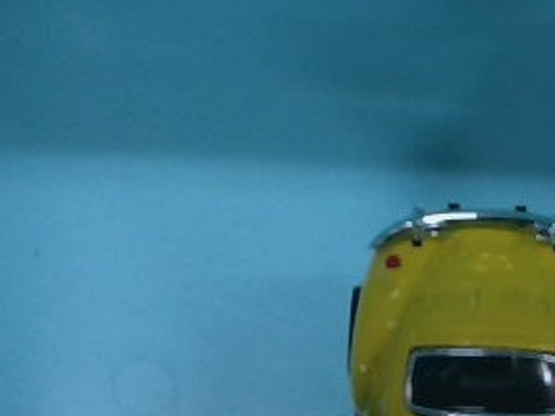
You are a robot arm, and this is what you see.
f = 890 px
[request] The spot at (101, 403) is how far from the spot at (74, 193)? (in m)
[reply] 0.049 m
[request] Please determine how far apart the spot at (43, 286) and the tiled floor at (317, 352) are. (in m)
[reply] I can't see the tiled floor here.
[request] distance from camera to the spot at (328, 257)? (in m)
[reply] 0.196 m
